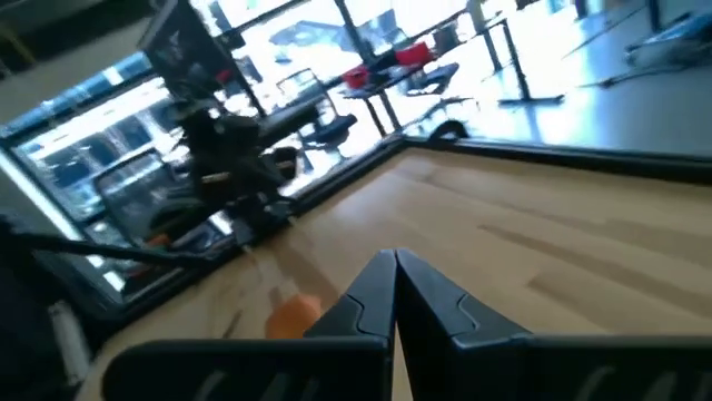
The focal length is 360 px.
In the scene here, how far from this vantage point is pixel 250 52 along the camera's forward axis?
3494mm

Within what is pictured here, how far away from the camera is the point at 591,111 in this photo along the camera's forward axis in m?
2.57

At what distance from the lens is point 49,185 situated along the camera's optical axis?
3.16m

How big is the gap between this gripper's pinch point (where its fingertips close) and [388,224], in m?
0.45

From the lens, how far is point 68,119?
124.25 inches

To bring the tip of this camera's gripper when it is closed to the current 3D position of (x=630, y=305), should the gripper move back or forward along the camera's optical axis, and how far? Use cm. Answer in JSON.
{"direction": "forward", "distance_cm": 15.9}

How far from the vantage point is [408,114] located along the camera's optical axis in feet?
12.32

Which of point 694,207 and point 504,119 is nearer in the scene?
point 694,207

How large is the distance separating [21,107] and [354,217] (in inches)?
150.07

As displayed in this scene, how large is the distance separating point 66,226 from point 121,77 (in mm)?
1426

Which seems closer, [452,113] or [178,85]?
[178,85]

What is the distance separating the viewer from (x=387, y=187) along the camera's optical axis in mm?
688

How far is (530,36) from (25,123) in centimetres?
488.1

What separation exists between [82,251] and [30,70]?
3479 mm

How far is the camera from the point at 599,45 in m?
3.68

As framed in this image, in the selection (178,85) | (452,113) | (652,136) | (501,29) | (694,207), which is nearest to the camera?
(694,207)

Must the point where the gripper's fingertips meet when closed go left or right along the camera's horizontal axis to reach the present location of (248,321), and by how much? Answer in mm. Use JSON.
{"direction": "left", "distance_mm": 168}

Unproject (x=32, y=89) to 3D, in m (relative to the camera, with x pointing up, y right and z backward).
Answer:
(0.946, -2.787, -3.041)

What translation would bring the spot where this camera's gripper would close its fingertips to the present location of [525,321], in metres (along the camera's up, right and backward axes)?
(-0.081, 0.125, -0.190)

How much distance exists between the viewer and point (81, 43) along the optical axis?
3.11m

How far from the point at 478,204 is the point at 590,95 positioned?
299.5 cm

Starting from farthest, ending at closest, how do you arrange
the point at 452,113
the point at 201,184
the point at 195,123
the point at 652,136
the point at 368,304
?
1. the point at 452,113
2. the point at 652,136
3. the point at 195,123
4. the point at 201,184
5. the point at 368,304

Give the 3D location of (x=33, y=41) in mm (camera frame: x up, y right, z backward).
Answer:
(1330, -2734, -2998)

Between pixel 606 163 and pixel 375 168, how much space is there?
1.585 feet

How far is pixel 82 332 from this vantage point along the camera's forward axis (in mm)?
648

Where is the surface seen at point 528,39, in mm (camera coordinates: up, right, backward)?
(1744, 1803, -3878)

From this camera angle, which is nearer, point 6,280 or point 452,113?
point 6,280
